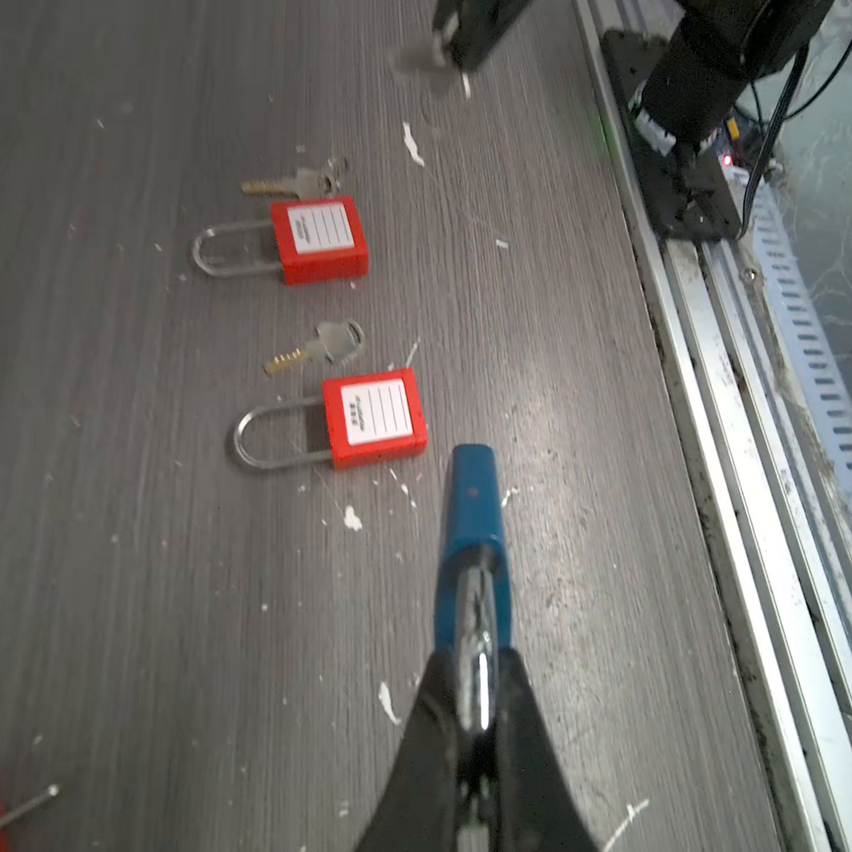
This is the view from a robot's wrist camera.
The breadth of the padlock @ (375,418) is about 3.4 cm.
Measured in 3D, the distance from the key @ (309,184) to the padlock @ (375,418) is 15.3 cm.
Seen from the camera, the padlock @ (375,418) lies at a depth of 22.7 cm.
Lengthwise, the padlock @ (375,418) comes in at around 9.2 cm.
